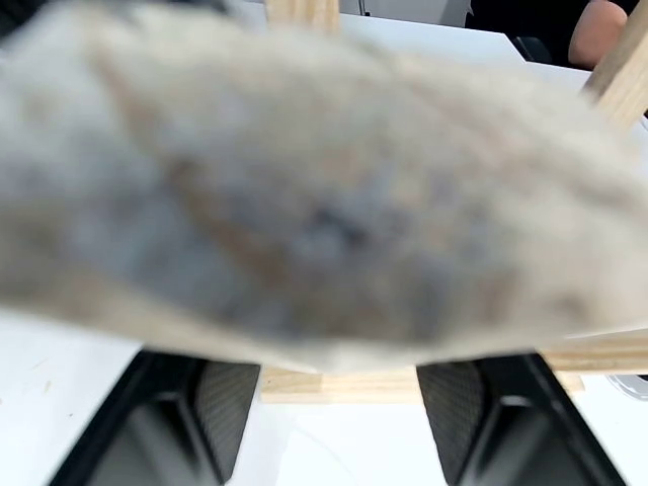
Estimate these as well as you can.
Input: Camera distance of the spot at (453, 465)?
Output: 69 millimetres
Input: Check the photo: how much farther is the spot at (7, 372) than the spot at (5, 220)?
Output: 136 millimetres
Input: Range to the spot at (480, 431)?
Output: 61 millimetres
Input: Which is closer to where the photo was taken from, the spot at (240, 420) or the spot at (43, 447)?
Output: the spot at (240, 420)
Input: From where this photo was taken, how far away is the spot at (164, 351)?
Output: 61 millimetres
